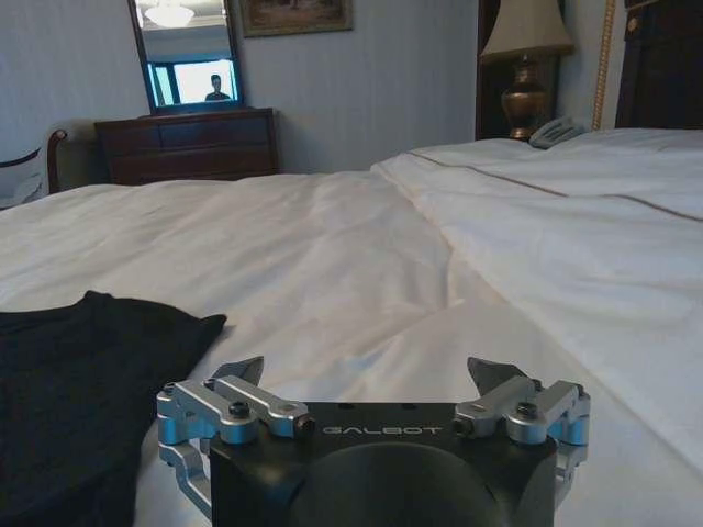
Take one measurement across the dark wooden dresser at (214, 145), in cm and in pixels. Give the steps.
True span ≈ 111.5 cm
Opposite edges: (106, 155), (274, 141)
Span in pixels = √((274 - 106)² + (155 - 141)²) = 169 px
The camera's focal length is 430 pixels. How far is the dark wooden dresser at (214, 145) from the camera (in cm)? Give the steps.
Depth = focal length · true span / span in pixels = 430 · 111.5 / 169 = 283.7 cm
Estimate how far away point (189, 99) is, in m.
3.194
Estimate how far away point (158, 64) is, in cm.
309.4
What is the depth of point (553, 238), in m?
0.446
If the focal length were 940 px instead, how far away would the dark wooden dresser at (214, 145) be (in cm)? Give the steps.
Depth = focal length · true span / span in pixels = 940 · 111.5 / 169 = 620.2 cm
